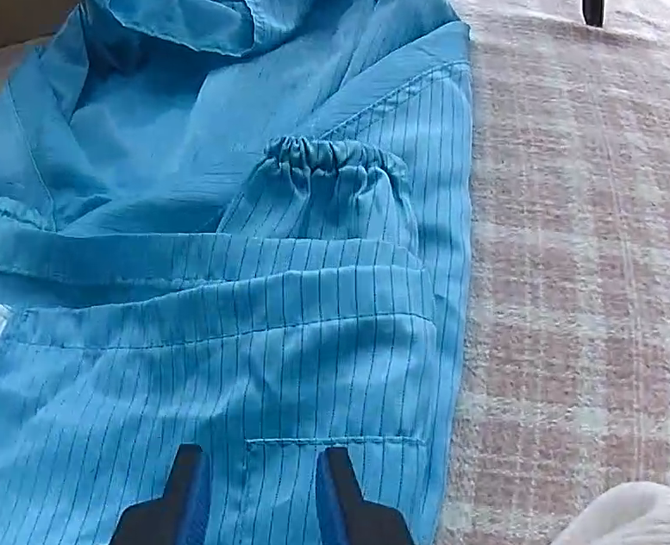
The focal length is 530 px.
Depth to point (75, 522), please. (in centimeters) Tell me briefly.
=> In this image, the depth of point (75, 522) is roughly 13.6cm.
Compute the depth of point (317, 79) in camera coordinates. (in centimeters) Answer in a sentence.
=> From where the picture was taken, point (317, 79) is about 26.5cm away.
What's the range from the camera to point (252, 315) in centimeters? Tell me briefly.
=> Judging by eye, point (252, 315) is 15.5cm from the camera.
